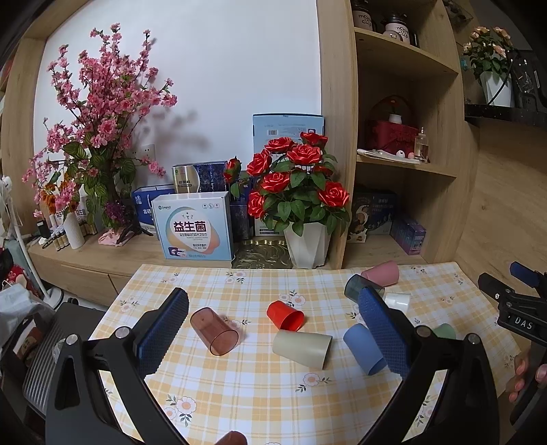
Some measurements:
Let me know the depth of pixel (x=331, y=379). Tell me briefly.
Pixel (x=331, y=379) appears at a camera distance of 0.31 m.
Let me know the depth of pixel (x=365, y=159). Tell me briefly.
Pixel (x=365, y=159) appears at a camera distance of 0.49 m.
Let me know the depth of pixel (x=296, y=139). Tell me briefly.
Pixel (x=296, y=139) appears at a camera distance of 0.75 m.
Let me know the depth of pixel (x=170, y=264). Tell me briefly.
Pixel (x=170, y=264) appears at a camera distance of 0.71 m.
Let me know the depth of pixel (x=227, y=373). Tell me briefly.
Pixel (x=227, y=373) appears at a camera distance of 0.33 m.
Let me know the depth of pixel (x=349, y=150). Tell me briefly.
Pixel (x=349, y=150) appears at a camera distance of 0.50 m.
